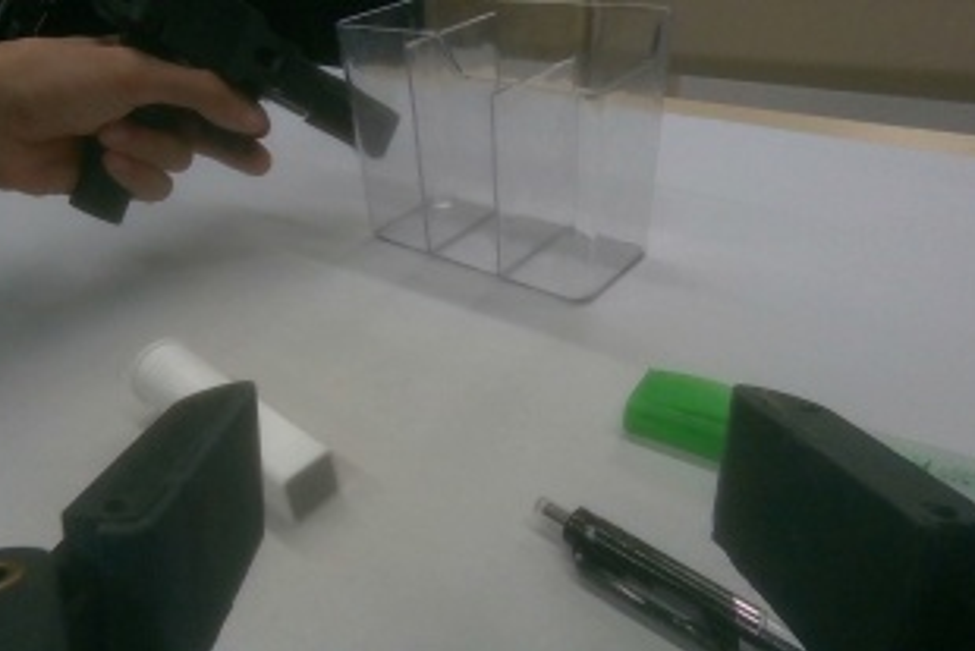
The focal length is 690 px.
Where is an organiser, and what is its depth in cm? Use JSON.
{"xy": [507, 180], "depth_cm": 27.4}
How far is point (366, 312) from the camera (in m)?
0.296
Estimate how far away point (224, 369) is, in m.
0.274
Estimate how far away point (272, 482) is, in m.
0.199
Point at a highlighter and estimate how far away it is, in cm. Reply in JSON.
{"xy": [674, 416], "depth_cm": 21.1}
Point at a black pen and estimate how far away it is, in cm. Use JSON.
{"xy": [636, 573], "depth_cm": 17.3}
